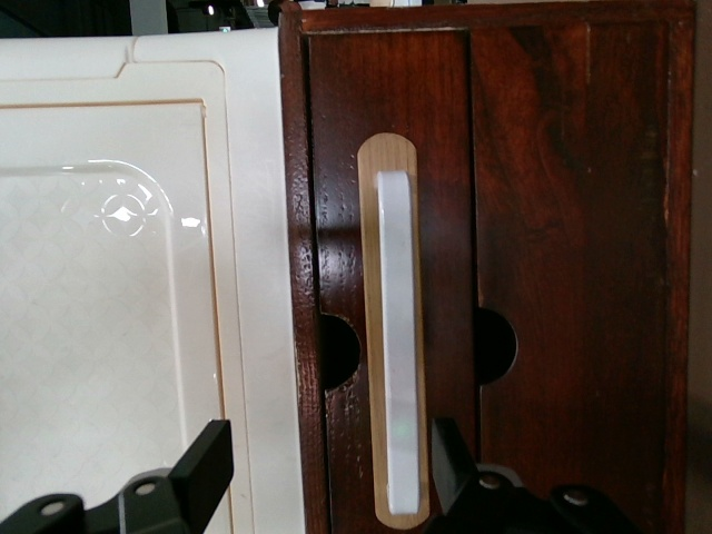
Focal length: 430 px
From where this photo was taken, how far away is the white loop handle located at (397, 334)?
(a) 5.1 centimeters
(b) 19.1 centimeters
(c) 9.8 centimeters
b
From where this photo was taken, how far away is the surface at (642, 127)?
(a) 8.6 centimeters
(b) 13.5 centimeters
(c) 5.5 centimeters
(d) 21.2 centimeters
d
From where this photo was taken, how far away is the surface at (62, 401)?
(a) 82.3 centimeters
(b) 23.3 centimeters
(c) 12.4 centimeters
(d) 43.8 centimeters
b
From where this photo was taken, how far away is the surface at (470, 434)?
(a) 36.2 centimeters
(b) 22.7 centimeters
b
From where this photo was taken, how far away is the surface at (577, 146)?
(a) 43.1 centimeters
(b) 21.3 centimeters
b
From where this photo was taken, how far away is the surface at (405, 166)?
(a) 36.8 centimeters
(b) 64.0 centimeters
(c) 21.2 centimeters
c
